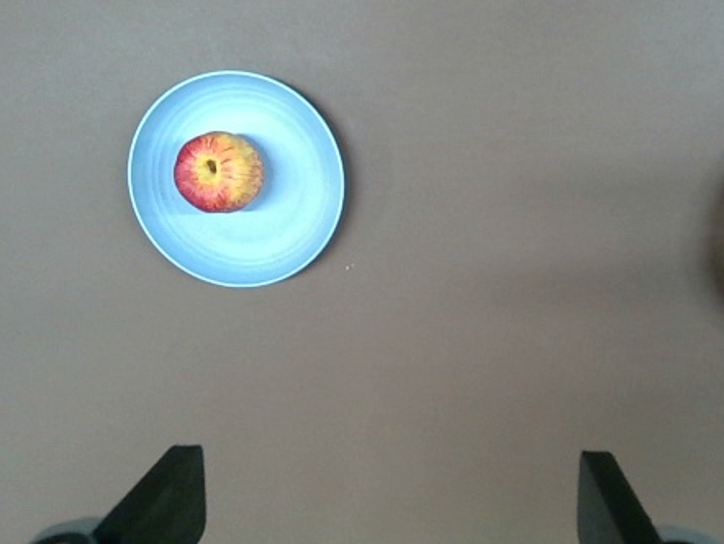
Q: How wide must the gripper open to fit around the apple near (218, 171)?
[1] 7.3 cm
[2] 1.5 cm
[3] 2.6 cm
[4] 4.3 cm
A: [1] 7.3 cm
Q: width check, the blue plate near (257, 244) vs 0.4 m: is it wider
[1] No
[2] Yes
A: [1] No
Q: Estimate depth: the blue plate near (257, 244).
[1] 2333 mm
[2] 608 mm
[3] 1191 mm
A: [2] 608 mm
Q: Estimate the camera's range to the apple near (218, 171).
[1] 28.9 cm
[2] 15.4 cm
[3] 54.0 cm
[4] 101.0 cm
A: [3] 54.0 cm
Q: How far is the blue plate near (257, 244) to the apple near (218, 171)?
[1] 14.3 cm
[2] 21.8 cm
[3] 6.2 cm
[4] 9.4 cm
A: [4] 9.4 cm
